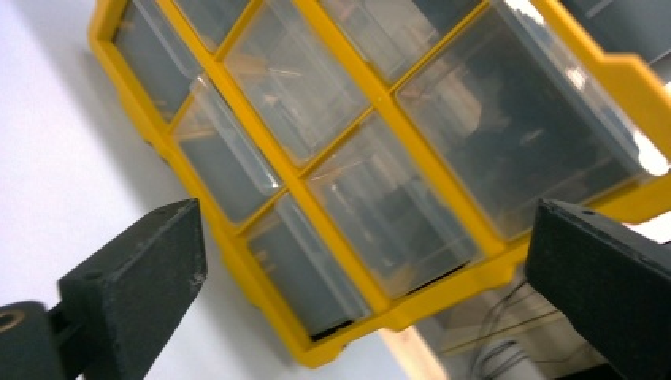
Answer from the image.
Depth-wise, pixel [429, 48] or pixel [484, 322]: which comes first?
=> Pixel [429, 48] is closest.
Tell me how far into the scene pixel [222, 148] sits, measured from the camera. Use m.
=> About 0.305m.
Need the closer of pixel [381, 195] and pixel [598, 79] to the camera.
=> Pixel [598, 79] is nearer.
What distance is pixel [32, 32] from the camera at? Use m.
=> Around 0.323m.
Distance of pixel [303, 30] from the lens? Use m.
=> That's 0.236m.
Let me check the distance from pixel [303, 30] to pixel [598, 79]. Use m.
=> Roughly 0.173m in a straight line.
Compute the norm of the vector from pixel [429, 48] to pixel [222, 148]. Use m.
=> Around 0.191m, point to point.
